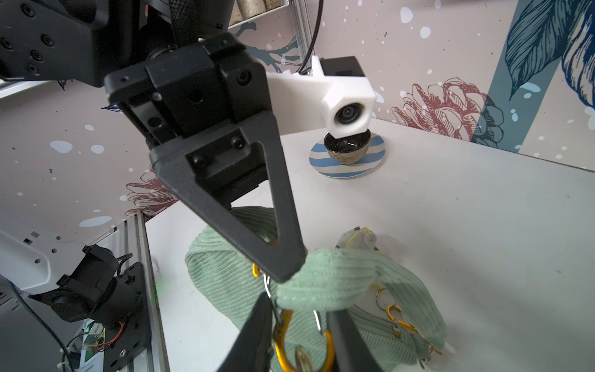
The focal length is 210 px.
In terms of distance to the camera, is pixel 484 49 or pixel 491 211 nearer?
pixel 491 211

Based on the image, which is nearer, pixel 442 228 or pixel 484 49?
pixel 442 228

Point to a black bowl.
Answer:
[346,151]

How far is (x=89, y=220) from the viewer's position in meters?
0.574

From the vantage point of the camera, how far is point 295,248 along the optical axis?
0.286ft

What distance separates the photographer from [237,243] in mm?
88

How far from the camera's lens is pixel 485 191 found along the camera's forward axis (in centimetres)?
38.4

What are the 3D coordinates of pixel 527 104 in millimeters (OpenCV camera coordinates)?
(452, -146, 409)

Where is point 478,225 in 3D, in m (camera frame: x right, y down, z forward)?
(0.297, 0.064, 0.344)

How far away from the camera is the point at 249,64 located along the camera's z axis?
9.6 centimetres

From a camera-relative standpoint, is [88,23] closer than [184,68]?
No

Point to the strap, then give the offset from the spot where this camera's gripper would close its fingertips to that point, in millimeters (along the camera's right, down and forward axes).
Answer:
(338,273), offset (15, -17, -12)

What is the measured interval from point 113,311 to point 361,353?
473 mm

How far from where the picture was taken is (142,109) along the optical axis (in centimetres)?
9.3

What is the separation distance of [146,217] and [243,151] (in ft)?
2.255

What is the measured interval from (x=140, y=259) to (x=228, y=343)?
1.040 feet

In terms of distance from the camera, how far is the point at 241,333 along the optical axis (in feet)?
0.230

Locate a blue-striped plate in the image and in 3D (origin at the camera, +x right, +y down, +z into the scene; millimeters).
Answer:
(347, 172), at (120, -26, 504)

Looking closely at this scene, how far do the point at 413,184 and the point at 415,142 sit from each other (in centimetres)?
14.5

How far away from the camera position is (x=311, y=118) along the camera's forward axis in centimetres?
14.3
